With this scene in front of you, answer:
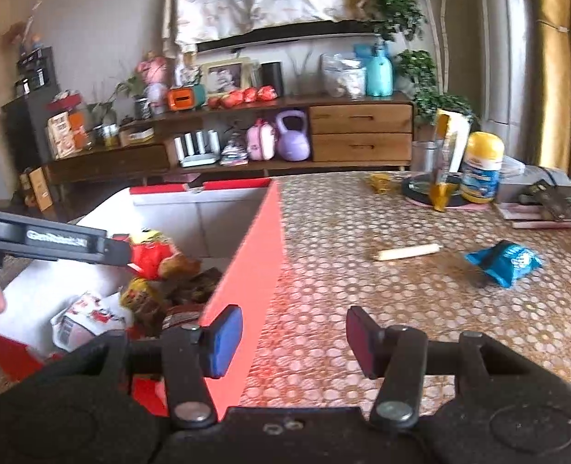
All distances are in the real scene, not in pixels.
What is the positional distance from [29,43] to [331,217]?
294.9 cm

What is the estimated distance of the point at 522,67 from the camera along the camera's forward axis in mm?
1172

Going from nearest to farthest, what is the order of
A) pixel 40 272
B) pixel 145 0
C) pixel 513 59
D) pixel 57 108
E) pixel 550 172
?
pixel 40 272 → pixel 550 172 → pixel 513 59 → pixel 145 0 → pixel 57 108

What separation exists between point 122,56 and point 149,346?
245.0 cm

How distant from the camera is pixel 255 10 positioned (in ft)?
5.087

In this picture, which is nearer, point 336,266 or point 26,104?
point 336,266

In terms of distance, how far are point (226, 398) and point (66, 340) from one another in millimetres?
163

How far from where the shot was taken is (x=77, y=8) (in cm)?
176.2

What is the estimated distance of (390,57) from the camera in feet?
5.192

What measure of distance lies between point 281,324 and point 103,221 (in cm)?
24.6

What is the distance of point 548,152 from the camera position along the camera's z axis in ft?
3.953

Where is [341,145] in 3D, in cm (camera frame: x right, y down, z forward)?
(27.6, -43.3, 165.7)

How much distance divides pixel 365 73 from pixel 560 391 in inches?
68.57

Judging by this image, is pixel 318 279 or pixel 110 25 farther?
pixel 110 25

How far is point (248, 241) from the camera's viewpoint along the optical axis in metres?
0.267

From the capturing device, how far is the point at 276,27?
1644 millimetres

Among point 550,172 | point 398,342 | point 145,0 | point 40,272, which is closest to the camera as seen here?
point 398,342

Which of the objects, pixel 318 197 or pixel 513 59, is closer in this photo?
pixel 318 197

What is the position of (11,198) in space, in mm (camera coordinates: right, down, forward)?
(-2475, -303, 2356)

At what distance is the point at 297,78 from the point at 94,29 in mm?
1534

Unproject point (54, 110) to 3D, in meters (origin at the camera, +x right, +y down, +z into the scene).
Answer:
(-1.769, -0.922, 2.064)

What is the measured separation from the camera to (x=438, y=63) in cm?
147.4

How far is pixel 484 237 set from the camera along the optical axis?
415mm
